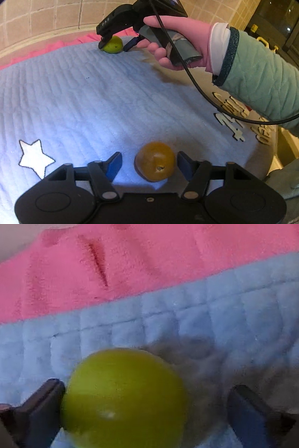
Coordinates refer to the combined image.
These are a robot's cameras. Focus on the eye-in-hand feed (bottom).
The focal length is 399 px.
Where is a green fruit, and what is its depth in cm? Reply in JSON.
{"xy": [124, 408], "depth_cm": 12.5}
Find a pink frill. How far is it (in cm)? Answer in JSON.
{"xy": [202, 238], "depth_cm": 19.3}
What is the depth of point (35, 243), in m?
0.23
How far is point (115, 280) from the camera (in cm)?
19.5
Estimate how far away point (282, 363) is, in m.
0.15
